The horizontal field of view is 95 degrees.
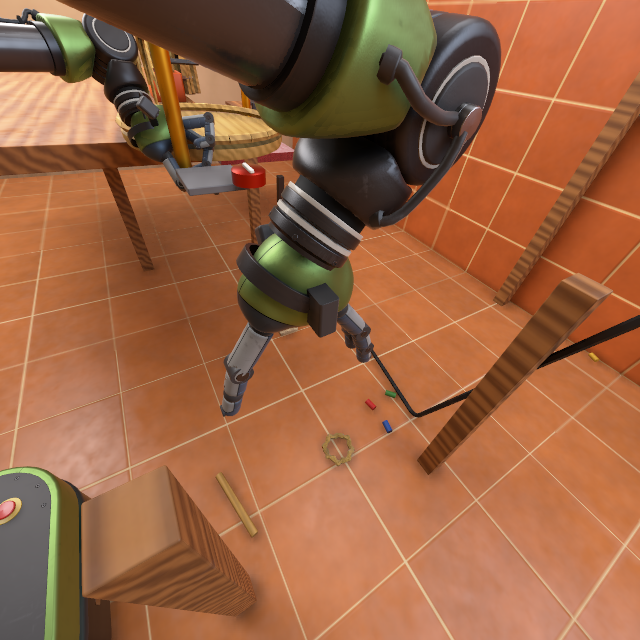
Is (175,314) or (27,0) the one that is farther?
(27,0)

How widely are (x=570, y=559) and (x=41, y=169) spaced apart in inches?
64.34

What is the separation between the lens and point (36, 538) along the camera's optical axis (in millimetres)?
561

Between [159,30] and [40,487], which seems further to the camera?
[40,487]

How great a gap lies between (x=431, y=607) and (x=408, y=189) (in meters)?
0.996

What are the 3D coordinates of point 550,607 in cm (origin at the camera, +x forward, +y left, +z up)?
(74.2, -59.0, -73.6)

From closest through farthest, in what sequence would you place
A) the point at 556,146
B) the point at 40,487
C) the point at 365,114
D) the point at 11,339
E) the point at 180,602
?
the point at 365,114
the point at 180,602
the point at 40,487
the point at 11,339
the point at 556,146

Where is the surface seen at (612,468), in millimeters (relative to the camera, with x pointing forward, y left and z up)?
(1019, -1028, -522)

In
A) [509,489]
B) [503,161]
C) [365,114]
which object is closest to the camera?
[365,114]

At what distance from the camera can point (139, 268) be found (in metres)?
1.622

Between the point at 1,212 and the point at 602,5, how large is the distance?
331.7 cm

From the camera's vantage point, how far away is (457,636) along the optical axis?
0.691 m

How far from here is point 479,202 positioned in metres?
1.667

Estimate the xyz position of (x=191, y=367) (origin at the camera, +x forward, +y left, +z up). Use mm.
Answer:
(1177, 522, -193)

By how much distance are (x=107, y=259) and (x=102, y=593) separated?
190.3 centimetres

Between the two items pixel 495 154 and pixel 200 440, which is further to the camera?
pixel 495 154

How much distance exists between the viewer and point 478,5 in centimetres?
139.3

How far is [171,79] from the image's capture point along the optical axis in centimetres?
44.4

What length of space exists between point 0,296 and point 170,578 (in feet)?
6.022

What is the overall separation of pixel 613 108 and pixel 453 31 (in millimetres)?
1625

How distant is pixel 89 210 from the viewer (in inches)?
81.07

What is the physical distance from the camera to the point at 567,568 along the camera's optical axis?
0.803 metres

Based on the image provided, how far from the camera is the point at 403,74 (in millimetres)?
106
